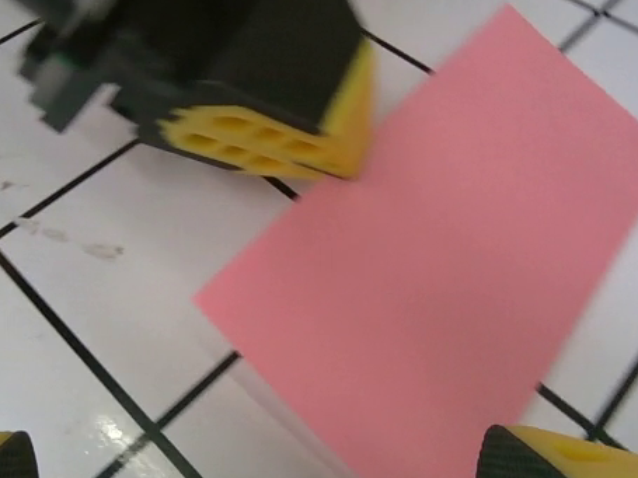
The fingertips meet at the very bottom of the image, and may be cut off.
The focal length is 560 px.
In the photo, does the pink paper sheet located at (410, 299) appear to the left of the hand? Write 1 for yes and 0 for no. 0
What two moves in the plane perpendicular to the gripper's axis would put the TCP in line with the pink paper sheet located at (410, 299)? right 5.1 cm; down 2.0 cm
